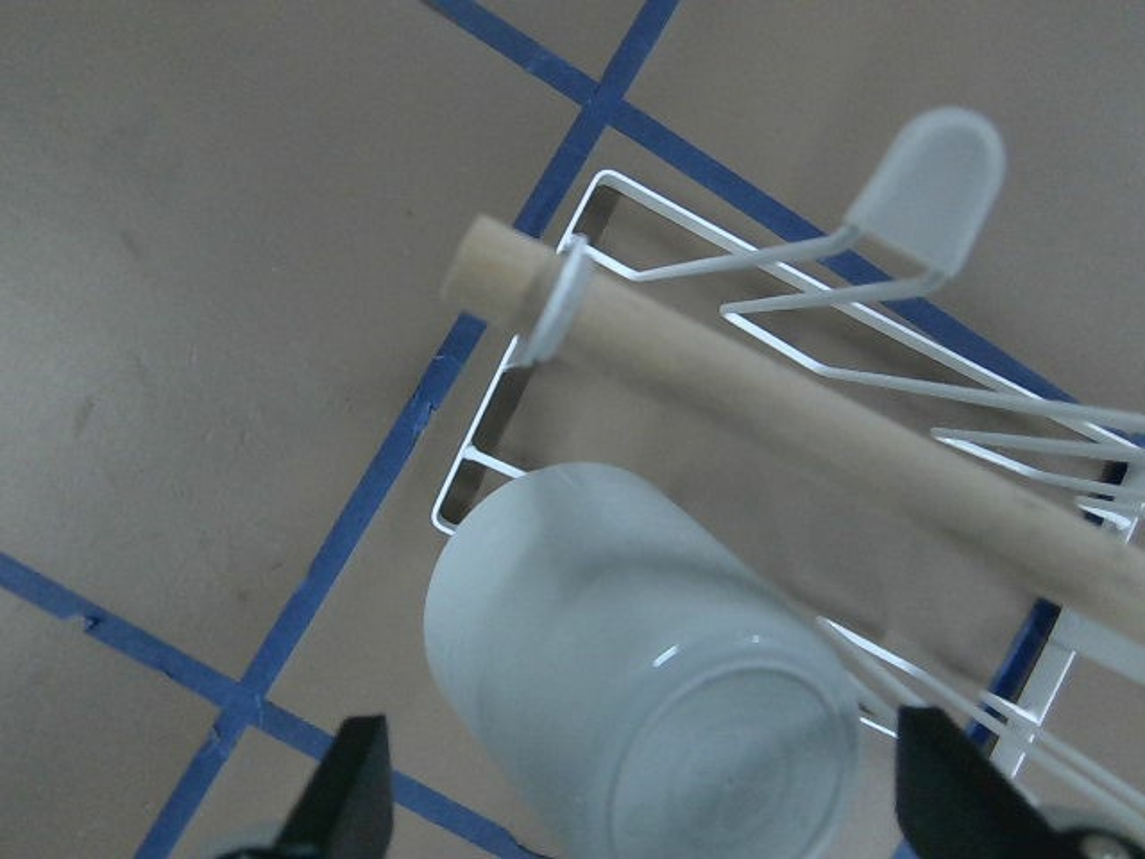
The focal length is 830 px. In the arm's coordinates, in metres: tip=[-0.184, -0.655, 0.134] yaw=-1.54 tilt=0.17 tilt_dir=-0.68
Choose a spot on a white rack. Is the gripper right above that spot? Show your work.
White rack: pixel (929, 178)
Spot straight below the gripper: (637, 729)
Offset right in the image ≈ 0.044 m
Offset up in the image ≈ 0.096 m
Image right, in the arm's axes = (cos(yaw), sin(yaw)) = (cos(-1.54), sin(-1.54)) = (0.031, -1.000)
Image up, in the arm's axes = (-sin(yaw), cos(yaw)) = (1.000, 0.031)
Move = offset right * image right + offset up * image up = 0.044 * (0.031, -1.000) + 0.096 * (1.000, 0.031) = (0.097, -0.041) m
Goal = tip + move = (-0.184, -0.655) + (0.097, -0.041) = (-0.087, -0.696) m
Distance to move = sqrt(0.097^2 + (-0.041)^2) = 0.105 m
Lined up (within 0.02 m)? 0.105 >= 0.02, so no
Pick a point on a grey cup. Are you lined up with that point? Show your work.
Grey cup: pixel (644, 680)
Spot straight below the gripper: (637, 729)
Offset right in the image ≈ -0.003 m
Offset up in the image ≈ 0.017 m
Image right, in the arm's axes = (cos(yaw), sin(yaw)) = (cos(-1.54), sin(-1.54)) = (0.031, -1.000)
Image up, in the arm's axes = (-sin(yaw), cos(yaw)) = (1.000, 0.031)
Move = offset right * image right + offset up * image up = -0.003 * (0.031, -1.000) + 0.017 * (1.000, 0.031) = (0.017, 0.004) m
Goal = tip + move = (-0.184, -0.655) + (0.017, 0.004) = (-0.167, -0.651) m
Distance to move = sqrt(0.017^2 + 0.004^2) = 0.017 m
Lined up (within 0.02 m)? 0.017 < 0.02, so yes
